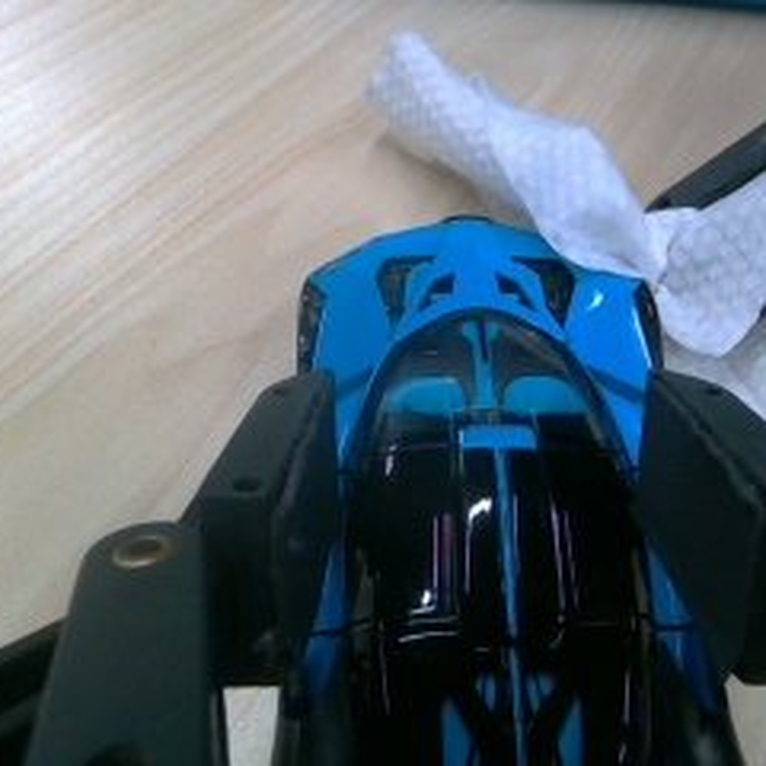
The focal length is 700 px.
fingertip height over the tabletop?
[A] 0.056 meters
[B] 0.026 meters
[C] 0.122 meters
B

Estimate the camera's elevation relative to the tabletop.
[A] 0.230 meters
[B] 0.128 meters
B

